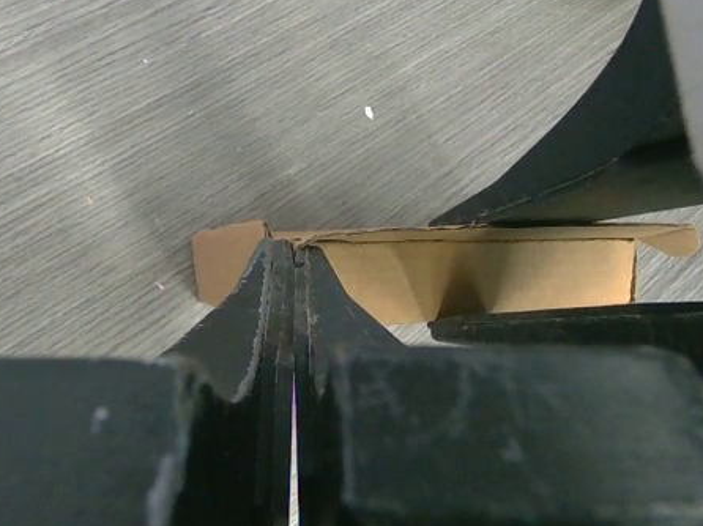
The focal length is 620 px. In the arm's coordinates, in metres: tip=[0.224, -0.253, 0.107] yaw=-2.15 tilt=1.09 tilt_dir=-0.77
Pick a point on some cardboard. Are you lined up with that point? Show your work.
Cardboard: pixel (404, 274)
Where the gripper would land, going straight down: (215, 272)
Gap right in the image ≈ 0.035 m
Gap up in the image ≈ -0.003 m
Image right, in the arm's axes = (cos(yaw), sin(yaw)) = (cos(-2.15), sin(-2.15)) = (-0.547, -0.837)
Image up, in the arm's axes = (-sin(yaw), cos(yaw)) = (0.837, -0.547)
Move = gap right × image right + gap up × image up = 0.035 × (-0.547, -0.837) + (-0.003) × (0.837, -0.547) = (-0.022, -0.028) m
Target = tip + move = (0.224, -0.253) + (-0.022, -0.028) = (0.202, -0.281) m
Distance to move = √((-0.022)² + (-0.028)²) = 0.036 m
Lined up (within 0.02 m)? 0.036 ≥ 0.02, so no
